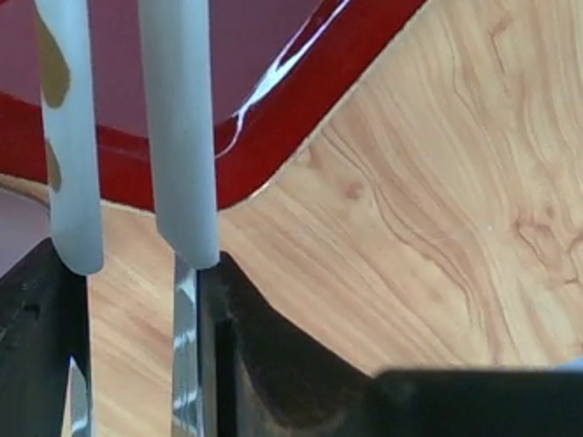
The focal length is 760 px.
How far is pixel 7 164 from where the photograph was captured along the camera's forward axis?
0.22 metres

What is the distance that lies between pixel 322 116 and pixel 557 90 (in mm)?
110

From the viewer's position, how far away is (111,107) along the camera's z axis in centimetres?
23.8

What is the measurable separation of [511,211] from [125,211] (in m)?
0.18

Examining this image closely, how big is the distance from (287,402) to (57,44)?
6.7 centimetres

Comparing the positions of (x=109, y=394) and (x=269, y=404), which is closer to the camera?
(x=269, y=404)

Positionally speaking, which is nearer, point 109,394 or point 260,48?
point 260,48

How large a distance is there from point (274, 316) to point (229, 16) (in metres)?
0.14

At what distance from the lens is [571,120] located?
31.8cm

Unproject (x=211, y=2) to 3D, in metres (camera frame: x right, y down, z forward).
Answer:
(-0.024, -0.064, 0.220)

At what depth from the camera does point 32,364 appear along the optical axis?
0.11 metres

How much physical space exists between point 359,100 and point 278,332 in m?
0.18

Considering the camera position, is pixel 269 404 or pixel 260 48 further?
pixel 260 48

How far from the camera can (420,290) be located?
385 millimetres

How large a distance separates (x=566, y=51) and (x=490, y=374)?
0.27 metres

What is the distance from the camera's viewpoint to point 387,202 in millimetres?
323

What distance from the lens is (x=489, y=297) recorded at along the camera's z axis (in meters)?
0.41

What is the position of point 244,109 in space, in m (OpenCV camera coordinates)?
(-0.016, -0.037, 0.257)

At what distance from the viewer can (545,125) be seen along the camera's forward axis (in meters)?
0.32

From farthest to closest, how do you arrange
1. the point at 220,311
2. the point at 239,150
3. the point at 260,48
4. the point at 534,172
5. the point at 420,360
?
the point at 420,360 > the point at 534,172 > the point at 239,150 > the point at 260,48 > the point at 220,311

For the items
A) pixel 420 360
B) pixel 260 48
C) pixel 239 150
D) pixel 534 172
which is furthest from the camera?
pixel 420 360

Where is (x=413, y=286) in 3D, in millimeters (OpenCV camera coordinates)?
(56, 32, 381)

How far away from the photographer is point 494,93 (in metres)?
0.29
